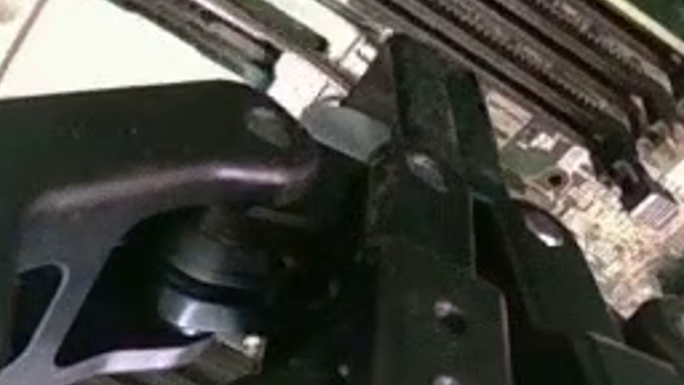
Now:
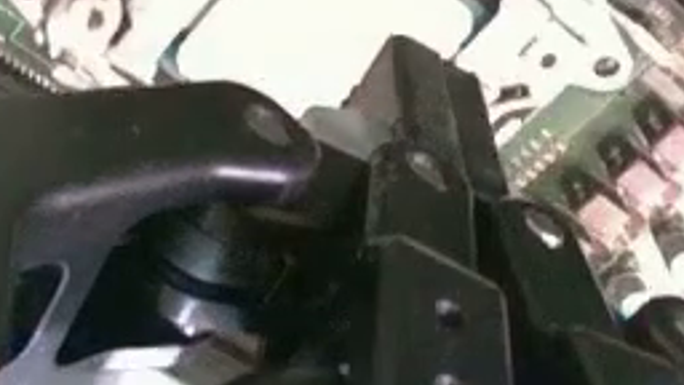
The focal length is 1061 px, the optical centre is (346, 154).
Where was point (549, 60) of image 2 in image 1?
hidden
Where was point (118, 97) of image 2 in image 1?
on the gripper
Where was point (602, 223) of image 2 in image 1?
hidden
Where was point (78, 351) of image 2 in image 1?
on the gripper
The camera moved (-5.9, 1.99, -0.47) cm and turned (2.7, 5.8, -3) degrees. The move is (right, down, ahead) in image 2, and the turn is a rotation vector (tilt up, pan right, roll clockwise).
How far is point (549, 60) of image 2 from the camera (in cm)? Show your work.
Match in image 1: hidden, so can't triangulate
Depth by eye ~ 20.0 cm
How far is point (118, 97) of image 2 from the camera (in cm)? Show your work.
Match in image 1: it moves with the camera, so can't triangulate
Depth by eye ~ 10.4 cm
